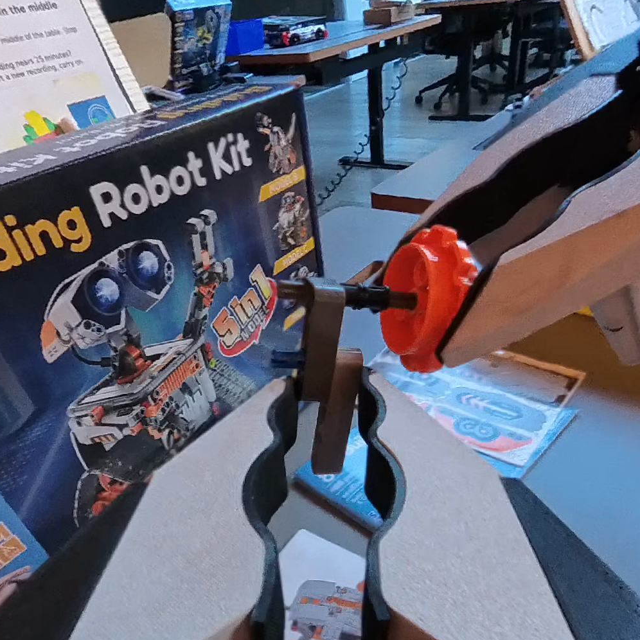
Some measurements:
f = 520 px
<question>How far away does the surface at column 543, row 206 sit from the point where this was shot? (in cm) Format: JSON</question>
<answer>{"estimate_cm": 17.8}</answer>
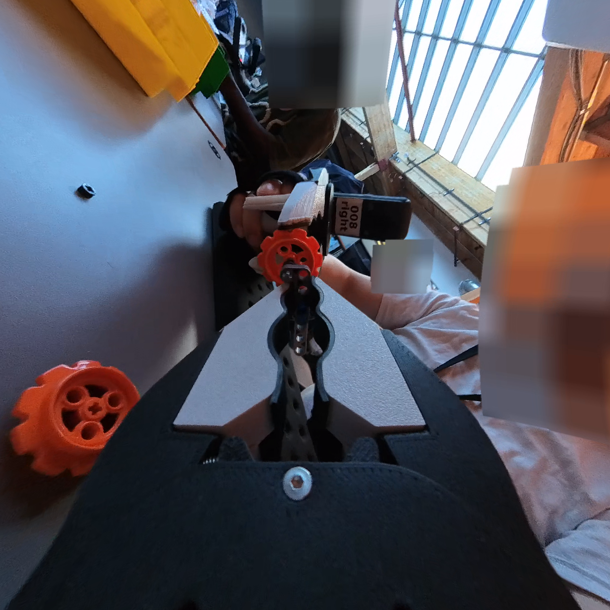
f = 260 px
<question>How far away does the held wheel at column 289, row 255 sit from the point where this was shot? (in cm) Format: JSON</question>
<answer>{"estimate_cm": 16.2}</answer>
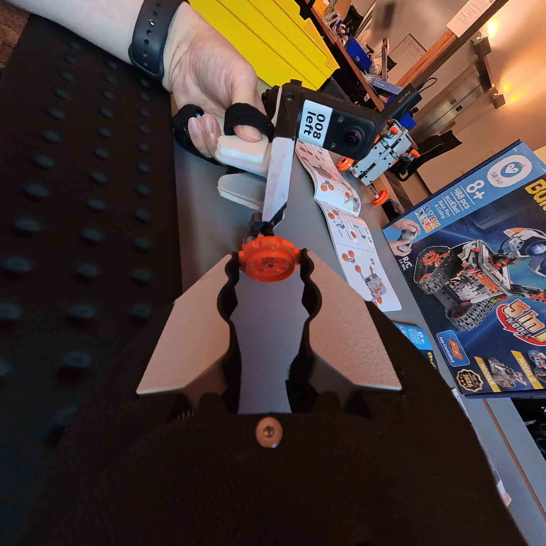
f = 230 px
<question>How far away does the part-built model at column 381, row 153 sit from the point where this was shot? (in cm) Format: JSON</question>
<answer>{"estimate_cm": 48.1}</answer>
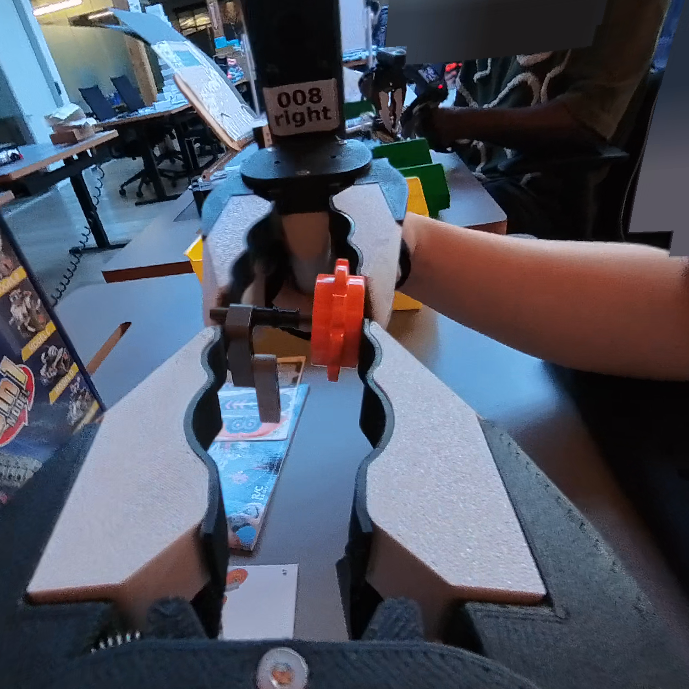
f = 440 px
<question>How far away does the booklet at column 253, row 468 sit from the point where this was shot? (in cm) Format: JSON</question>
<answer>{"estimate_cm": 35.6}</answer>
